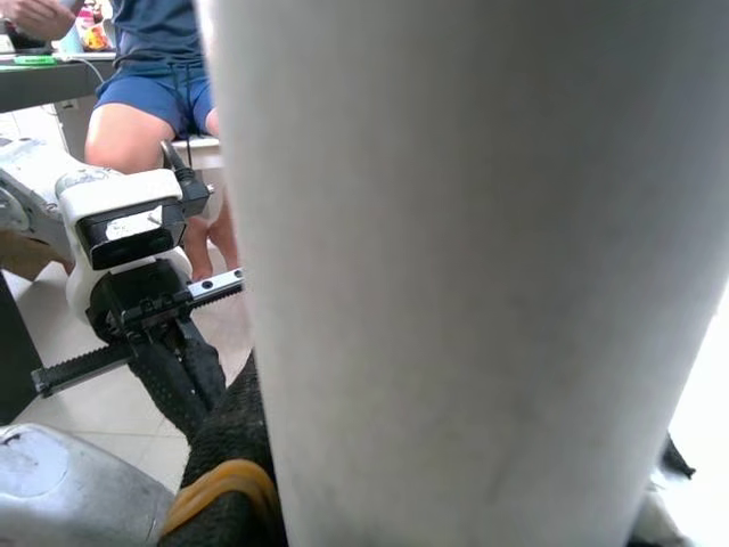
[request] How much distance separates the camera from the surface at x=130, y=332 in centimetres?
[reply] Approx. 22.6 cm.
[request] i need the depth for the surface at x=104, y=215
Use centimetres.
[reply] Approx. 20.4 cm.
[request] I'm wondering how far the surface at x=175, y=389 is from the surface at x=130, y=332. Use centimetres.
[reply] Approx. 3.7 cm.
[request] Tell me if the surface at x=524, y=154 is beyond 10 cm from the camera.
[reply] No.
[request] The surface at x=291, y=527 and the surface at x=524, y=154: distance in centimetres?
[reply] Approx. 5.9 cm.
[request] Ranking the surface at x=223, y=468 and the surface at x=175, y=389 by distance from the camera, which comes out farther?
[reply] The surface at x=175, y=389.
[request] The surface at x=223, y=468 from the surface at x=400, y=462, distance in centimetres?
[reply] Approx. 2.4 cm.
